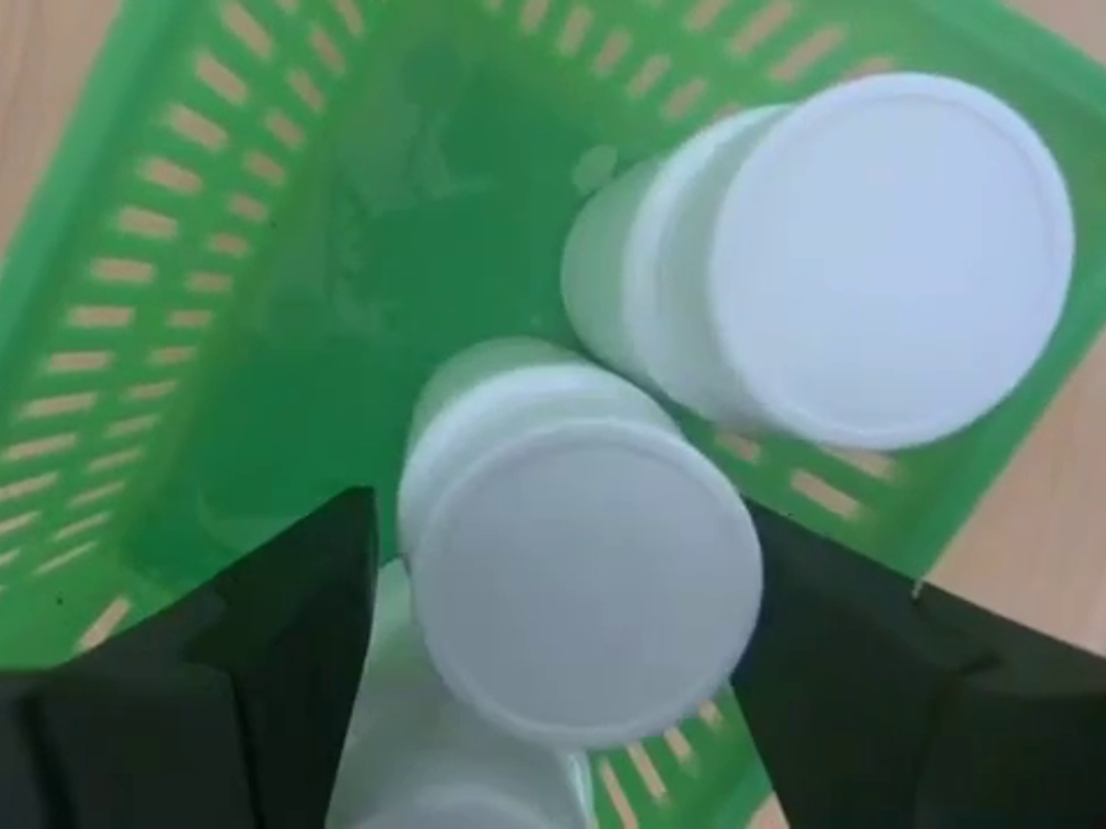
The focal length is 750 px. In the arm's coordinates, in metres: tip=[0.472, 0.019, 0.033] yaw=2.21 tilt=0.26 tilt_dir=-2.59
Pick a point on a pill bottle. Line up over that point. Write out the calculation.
Pill bottle: pixel (584, 542)
Going straight down, the gripper lands at: (527, 539)
Gap right in the image ≈ 0.001 m
Gap up in the image ≈ 0.009 m
Image right, in the arm's axes = (cos(yaw), sin(yaw)) = (cos(2.21), sin(2.21)) = (-0.597, 0.803)
Image up, in the arm's axes = (-sin(yaw), cos(yaw)) = (-0.803, -0.597)
Move = gap right × image right + gap up × image up = 0.001 × (-0.597, 0.803) + 0.009 × (-0.803, -0.597) = (-0.008, -0.005) m
Goal = tip + move = (0.472, 0.019) + (-0.008, -0.005) = (0.464, 0.014) m
Length of the move = √((-0.008)² + (-0.005)²) = 0.009 m
Lined up to begin with (within 0.02 m)? 0.009 < 0.02, so yes
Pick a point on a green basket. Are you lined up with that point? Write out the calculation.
Green basket: pixel (180, 300)
Going straight down, the gripper lands at: (527, 539)
Gap right in the image ≈ -0.058 m
Gap up in the image ≈ 0.036 m
Image right, in the arm's axes = (cos(yaw), sin(yaw)) = (cos(2.21), sin(2.21)) = (-0.597, 0.803)
Image up, in the arm's axes = (-sin(yaw), cos(yaw)) = (-0.803, -0.597)
Move = gap right × image right + gap up × image up = -0.058 × (-0.597, 0.803) + 0.036 × (-0.803, -0.597) = (0.006, -0.068) m
Goal = tip + move = (0.472, 0.019) + (0.006, -0.068) = (0.478, -0.049) m
Length of the move = √(0.006² + (-0.068)²) = 0.068 m
Lined up (within 0.02 m)? 0.068 ≥ 0.02, so no
